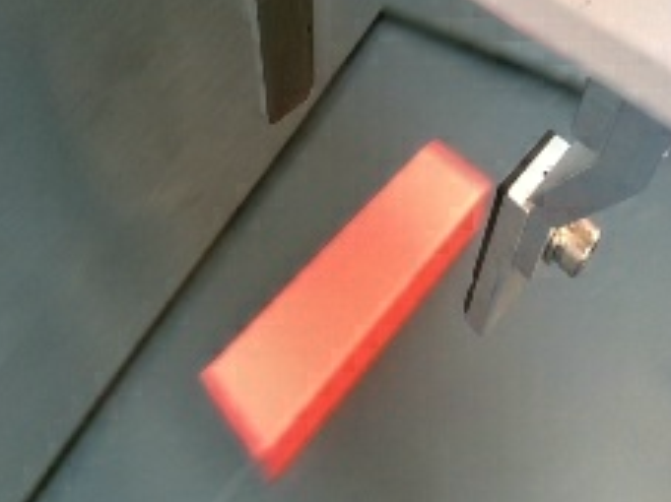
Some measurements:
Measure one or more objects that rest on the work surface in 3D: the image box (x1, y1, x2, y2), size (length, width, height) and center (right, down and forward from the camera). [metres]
- red rectangular block: [201, 142, 494, 475]; [0.179, 0.042, 0.026]; [0.023, 0.013, 0.230] m

